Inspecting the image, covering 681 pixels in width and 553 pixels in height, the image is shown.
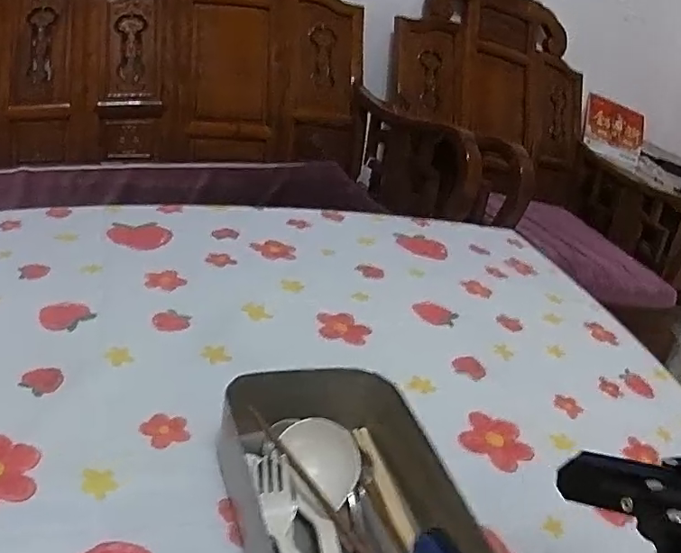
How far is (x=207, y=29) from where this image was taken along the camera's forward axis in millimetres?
1273

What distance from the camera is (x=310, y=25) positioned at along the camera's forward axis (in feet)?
4.47

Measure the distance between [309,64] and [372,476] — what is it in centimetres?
124.4

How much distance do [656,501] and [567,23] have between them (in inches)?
72.92

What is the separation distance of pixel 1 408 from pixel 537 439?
43.9 centimetres

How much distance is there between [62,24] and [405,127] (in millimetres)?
839

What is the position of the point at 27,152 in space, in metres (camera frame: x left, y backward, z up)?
(0.727, -1.168, 0.332)

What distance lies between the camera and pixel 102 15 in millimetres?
1170

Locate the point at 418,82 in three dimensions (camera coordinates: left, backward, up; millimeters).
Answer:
(-244, -1512, 554)

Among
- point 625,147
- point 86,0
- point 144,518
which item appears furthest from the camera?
point 625,147

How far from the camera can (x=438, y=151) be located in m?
1.07

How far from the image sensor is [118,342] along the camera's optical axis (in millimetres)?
438

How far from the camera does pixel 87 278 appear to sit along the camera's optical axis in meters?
0.52

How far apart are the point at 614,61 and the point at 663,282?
2.890 ft

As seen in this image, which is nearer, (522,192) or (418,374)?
(418,374)

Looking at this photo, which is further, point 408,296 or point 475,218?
point 475,218

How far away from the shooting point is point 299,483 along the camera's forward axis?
1.042ft

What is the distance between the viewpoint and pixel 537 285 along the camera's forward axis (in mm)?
768

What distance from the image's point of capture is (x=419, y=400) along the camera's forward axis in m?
0.46

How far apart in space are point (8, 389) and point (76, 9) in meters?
1.15

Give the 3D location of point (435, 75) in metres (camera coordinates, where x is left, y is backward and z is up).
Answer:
(-0.295, -1.524, 0.583)

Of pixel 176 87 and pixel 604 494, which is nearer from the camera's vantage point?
pixel 604 494

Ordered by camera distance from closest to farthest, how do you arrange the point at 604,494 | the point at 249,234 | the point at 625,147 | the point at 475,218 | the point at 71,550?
the point at 604,494 < the point at 71,550 < the point at 249,234 < the point at 475,218 < the point at 625,147
